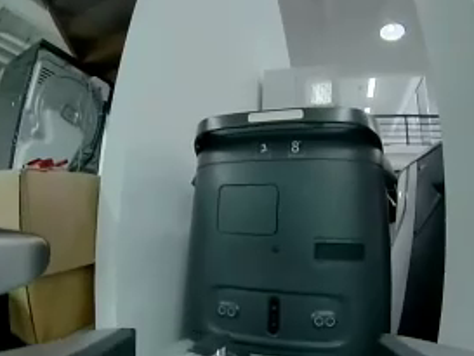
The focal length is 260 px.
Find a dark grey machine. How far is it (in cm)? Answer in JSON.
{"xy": [287, 275], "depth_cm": 59.5}
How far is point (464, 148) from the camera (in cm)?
35.6
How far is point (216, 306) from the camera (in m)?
0.638
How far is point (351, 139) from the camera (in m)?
0.602
